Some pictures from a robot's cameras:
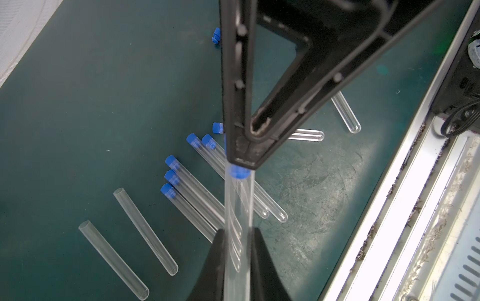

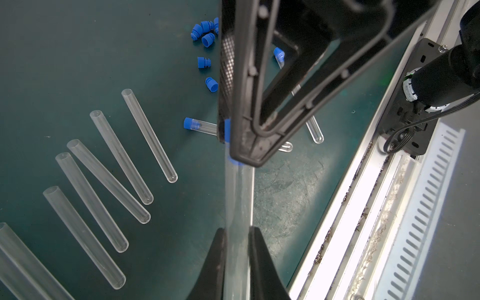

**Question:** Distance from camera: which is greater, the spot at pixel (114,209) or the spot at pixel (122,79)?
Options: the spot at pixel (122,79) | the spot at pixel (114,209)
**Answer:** the spot at pixel (122,79)

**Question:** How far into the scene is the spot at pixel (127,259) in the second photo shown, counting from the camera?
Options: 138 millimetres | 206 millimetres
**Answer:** 206 millimetres

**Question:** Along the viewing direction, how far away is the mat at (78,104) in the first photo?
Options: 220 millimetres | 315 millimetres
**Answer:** 315 millimetres

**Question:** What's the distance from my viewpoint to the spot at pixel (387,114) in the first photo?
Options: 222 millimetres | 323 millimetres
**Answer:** 222 millimetres

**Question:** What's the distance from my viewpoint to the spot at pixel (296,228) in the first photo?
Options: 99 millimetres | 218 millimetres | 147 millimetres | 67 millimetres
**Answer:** 218 millimetres

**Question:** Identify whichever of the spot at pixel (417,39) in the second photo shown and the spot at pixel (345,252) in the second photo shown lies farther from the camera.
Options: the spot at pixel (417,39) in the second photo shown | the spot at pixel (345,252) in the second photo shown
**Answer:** the spot at pixel (417,39) in the second photo shown

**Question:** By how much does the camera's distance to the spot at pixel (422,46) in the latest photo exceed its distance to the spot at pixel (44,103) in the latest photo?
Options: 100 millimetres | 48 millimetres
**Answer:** 48 millimetres

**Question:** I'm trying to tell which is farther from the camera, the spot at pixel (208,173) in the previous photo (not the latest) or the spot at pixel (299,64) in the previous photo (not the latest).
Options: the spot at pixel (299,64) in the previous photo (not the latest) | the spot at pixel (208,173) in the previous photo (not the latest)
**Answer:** the spot at pixel (208,173) in the previous photo (not the latest)

